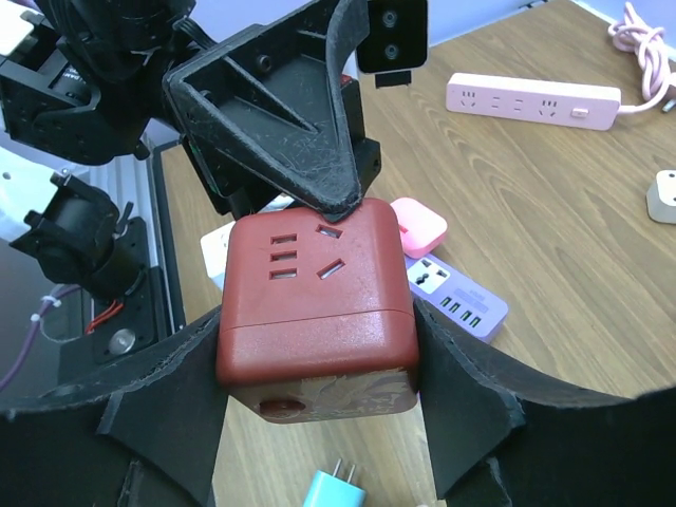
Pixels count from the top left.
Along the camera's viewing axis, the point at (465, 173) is 50.6 centimetres out.
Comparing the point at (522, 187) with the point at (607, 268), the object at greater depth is the point at (522, 187).
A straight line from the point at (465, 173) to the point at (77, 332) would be 49.3 centimetres long.
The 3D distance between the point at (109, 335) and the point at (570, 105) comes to 59.5 centimetres.
